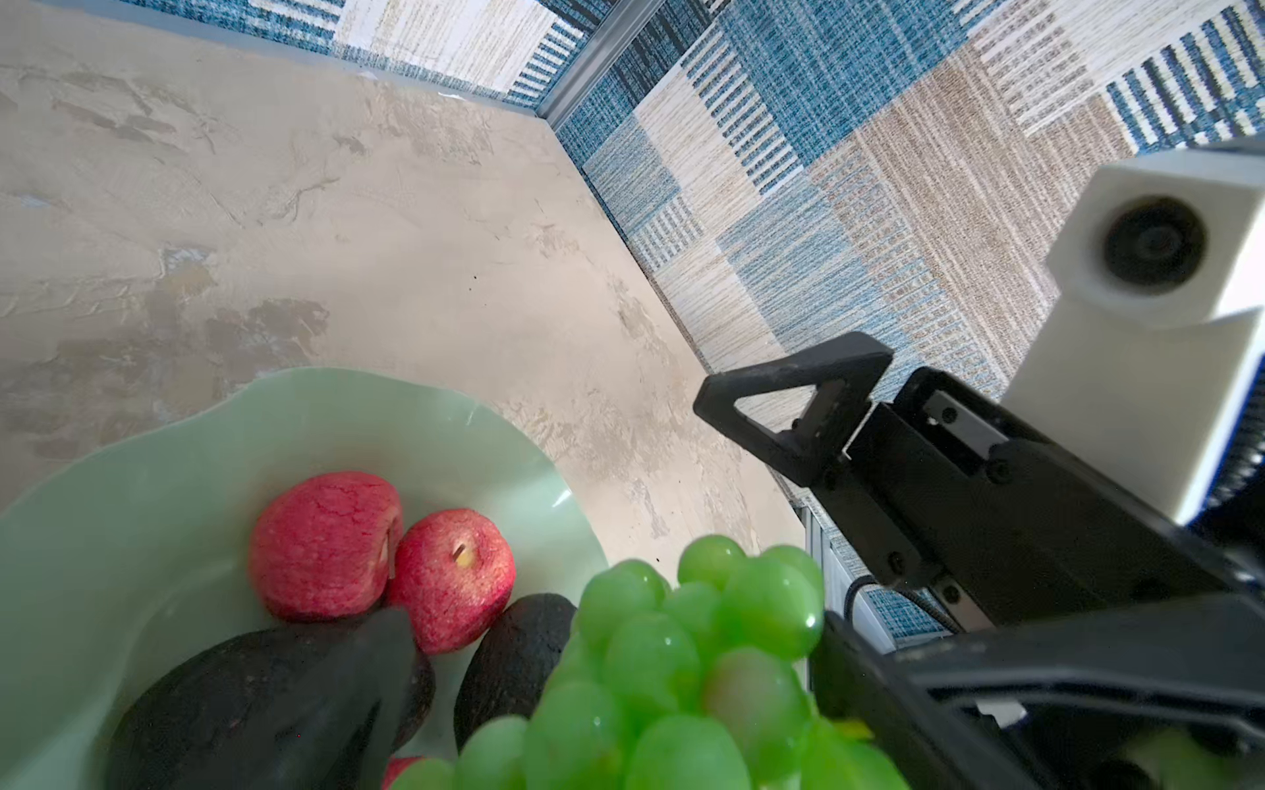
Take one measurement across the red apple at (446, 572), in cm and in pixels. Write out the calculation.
Actual span ≈ 5.4 cm
Edge pixels: (414, 525), (486, 629)
Apparent span = √((486 - 414)² + (629 - 525)²) = 126 px
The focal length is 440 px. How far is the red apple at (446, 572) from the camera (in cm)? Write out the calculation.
Depth = focal length × actual span / apparent span = 440 × 5.4 / 126 = 18.9 cm
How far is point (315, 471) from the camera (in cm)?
19.3
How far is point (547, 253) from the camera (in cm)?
48.1
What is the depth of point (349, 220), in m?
0.30
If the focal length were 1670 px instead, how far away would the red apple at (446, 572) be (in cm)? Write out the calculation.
Depth = focal length × actual span / apparent span = 1670 × 5.4 / 126 = 71.6 cm
